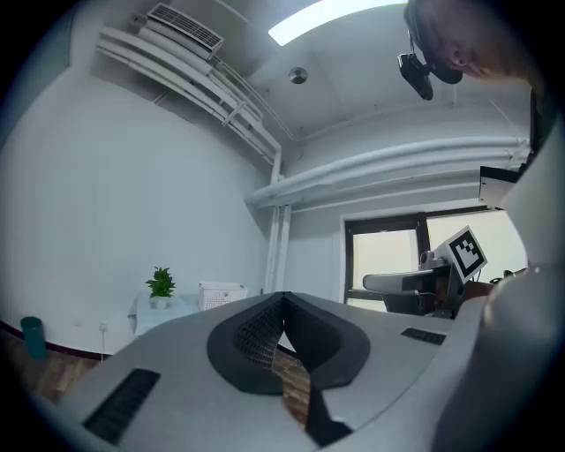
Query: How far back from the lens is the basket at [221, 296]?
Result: 0.83 m
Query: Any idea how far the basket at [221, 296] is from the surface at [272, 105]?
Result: 2.43 m
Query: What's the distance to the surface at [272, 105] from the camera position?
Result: 1.57 m
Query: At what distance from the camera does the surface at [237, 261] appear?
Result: 1.61 m
